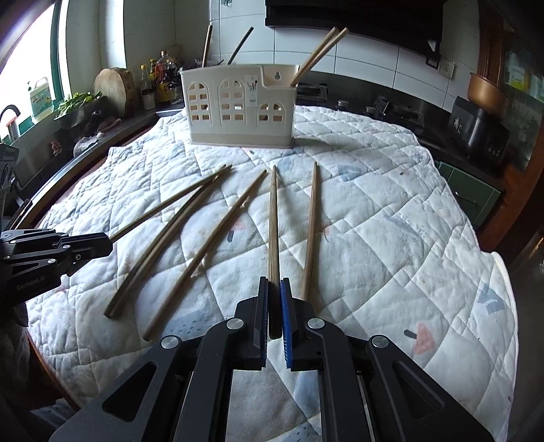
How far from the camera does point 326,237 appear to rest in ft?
0.659

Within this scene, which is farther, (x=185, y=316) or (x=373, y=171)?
(x=373, y=171)

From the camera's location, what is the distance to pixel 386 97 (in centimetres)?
81.7

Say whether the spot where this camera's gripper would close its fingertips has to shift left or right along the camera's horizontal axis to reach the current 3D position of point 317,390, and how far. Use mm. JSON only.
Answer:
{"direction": "right", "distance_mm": 29}

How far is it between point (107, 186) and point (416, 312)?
45.2cm

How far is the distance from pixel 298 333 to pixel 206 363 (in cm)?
3.6

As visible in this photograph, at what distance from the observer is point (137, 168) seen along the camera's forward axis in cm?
30.1

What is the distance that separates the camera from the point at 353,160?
12.48 inches

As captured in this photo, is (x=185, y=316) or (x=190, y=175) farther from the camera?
(x=190, y=175)

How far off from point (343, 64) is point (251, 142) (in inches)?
37.45

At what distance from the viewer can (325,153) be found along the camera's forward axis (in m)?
0.328

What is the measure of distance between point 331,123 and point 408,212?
1.051 ft

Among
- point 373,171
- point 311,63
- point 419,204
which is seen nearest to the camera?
point 311,63

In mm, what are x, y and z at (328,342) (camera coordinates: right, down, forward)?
(20, 38, 63)

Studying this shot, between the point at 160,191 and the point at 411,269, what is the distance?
1.020ft

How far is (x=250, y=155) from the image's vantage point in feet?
1.032

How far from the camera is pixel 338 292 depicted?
0.160 metres

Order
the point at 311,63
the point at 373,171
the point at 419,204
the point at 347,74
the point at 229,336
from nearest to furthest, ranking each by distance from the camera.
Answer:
the point at 229,336, the point at 311,63, the point at 419,204, the point at 373,171, the point at 347,74

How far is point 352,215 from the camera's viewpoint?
22.4cm

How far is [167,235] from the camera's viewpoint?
0.192m

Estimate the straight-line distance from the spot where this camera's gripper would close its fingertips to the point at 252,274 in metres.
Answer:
0.045

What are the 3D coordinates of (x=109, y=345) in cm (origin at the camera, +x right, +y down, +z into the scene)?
(-13.4, 9.4, 11.4)

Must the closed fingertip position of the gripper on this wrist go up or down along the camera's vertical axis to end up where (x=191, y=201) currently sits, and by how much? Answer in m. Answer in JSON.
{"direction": "up", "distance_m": 0.072}

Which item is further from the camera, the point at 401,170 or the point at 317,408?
the point at 401,170

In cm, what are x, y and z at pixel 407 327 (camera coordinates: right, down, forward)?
(11.1, 7.9, 13.2)

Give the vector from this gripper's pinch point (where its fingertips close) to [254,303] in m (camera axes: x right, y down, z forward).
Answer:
(-0.009, -0.004, -0.037)

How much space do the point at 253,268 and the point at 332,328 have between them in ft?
0.365
